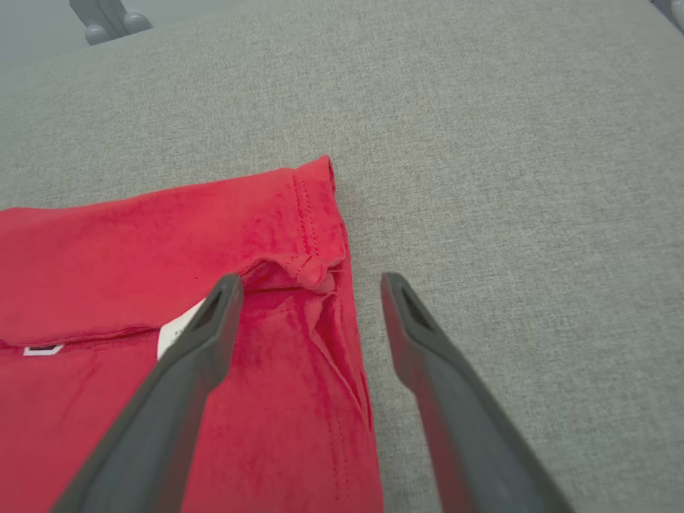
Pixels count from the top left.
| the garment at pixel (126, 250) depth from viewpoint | 17.5 cm. |
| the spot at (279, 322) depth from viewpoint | 15.7 cm. |
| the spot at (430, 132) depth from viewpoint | 20.6 cm. |
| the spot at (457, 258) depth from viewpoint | 17.5 cm. |
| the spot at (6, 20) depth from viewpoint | 47.1 cm. |
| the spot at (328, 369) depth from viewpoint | 15.1 cm. |
